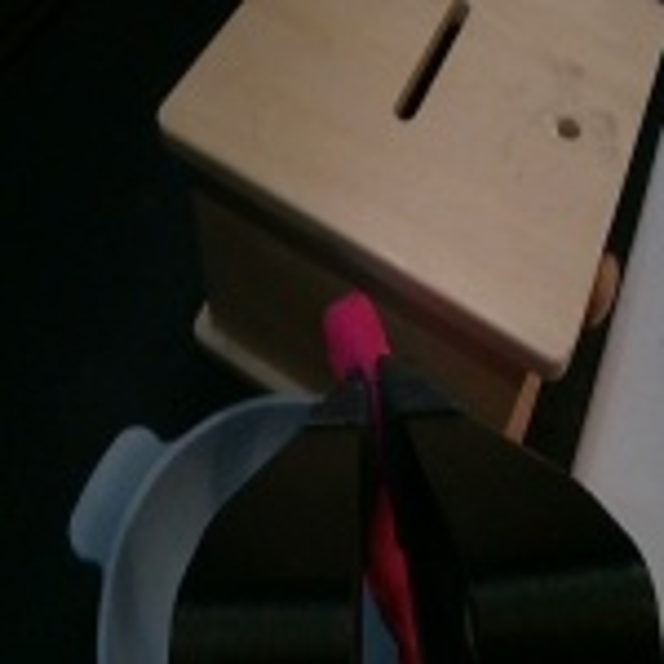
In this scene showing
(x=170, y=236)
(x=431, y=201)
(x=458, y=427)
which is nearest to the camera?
(x=458, y=427)

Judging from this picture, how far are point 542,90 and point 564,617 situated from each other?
0.647 feet

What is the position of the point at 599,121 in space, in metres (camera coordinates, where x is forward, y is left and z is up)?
(0.236, -0.093, 0.055)

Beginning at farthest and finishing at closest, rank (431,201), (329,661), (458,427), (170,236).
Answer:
(170,236)
(431,201)
(458,427)
(329,661)

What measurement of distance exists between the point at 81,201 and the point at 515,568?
12.91 inches

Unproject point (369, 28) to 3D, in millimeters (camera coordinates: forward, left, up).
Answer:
(254, -14, 85)

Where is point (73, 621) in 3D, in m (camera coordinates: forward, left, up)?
(0.271, 0.099, -0.083)

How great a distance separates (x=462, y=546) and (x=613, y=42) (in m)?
0.221

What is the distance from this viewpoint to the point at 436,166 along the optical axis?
22.6 cm

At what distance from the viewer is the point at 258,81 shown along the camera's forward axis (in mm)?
241

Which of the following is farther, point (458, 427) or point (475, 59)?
point (475, 59)

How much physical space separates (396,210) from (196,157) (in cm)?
6.8

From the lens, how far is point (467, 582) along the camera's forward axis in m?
0.075

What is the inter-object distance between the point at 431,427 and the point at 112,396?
0.761ft

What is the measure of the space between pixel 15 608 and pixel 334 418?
0.693 ft

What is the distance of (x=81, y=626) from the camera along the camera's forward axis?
270 millimetres

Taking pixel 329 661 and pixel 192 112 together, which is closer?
pixel 329 661

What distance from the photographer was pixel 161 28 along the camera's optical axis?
0.416 metres

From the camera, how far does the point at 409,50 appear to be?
0.820 ft

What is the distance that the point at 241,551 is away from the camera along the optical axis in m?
0.081

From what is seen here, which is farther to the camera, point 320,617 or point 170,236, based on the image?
point 170,236

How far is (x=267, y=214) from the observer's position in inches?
9.27

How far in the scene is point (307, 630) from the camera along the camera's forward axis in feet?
0.237
